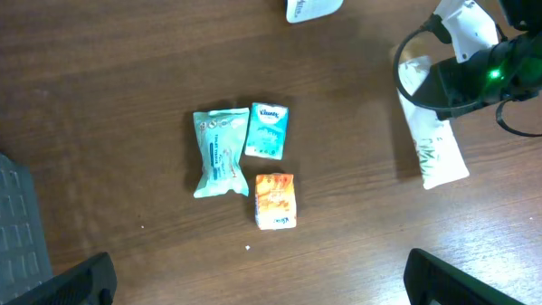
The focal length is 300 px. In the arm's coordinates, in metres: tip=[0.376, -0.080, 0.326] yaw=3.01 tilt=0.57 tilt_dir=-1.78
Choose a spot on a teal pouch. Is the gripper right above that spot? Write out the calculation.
Teal pouch: pixel (220, 125)
Where the gripper would land: (249, 212)
Gap right in the image: about -0.042 m
Gap up in the image: about 0.117 m
Image right, in the arm's axes = (cos(yaw), sin(yaw)) = (cos(3.01), sin(3.01)) = (-0.991, 0.131)
Image up, in the arm's axes = (-sin(yaw), cos(yaw)) = (-0.131, -0.991)
Move = gap right * image right + gap up * image up = -0.042 * (-0.991, 0.131) + 0.117 * (-0.131, -0.991) = (0.026, -0.121) m
Goal = tip + move = (0.376, -0.080) + (0.026, -0.121) = (0.402, -0.201) m
Length of the move = sqrt(0.026^2 + (-0.121)^2) = 0.124 m
Lined up (within 0.02 m)? 0.124 >= 0.02, so no
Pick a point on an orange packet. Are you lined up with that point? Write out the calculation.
Orange packet: pixel (276, 215)
Where the gripper would land: (249, 212)
Gap right in the image: about 0.037 m
Gap up in the image: about -0.003 m
Image right, in the arm's axes = (cos(yaw), sin(yaw)) = (cos(3.01), sin(3.01)) = (-0.991, 0.131)
Image up, in the arm's axes = (-sin(yaw), cos(yaw)) = (-0.131, -0.991)
Move = gap right * image right + gap up * image up = 0.037 * (-0.991, 0.131) + (-0.003) * (-0.131, -0.991) = (-0.036, 0.008) m
Goal = tip + move = (0.376, -0.080) + (-0.036, 0.008) = (0.340, -0.072) m
Length of the move = sqrt((-0.036)^2 + 0.008^2) = 0.037 m
Lined up (within 0.02 m)? 0.037 >= 0.02, so no
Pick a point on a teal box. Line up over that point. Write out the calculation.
Teal box: pixel (268, 122)
Where the gripper would land: (249, 212)
Gap right in the image: about 0.024 m
Gap up in the image: about 0.125 m
Image right, in the arm's axes = (cos(yaw), sin(yaw)) = (cos(3.01), sin(3.01)) = (-0.991, 0.131)
Image up, in the arm's axes = (-sin(yaw), cos(yaw)) = (-0.131, -0.991)
Move = gap right * image right + gap up * image up = 0.024 * (-0.991, 0.131) + 0.125 * (-0.131, -0.991) = (-0.040, -0.121) m
Goal = tip + move = (0.376, -0.080) + (-0.040, -0.121) = (0.336, -0.201) m
Length of the move = sqrt((-0.040)^2 + (-0.121)^2) = 0.127 m
Lined up before the move (within 0.02 m)? 0.127 >= 0.02, so no
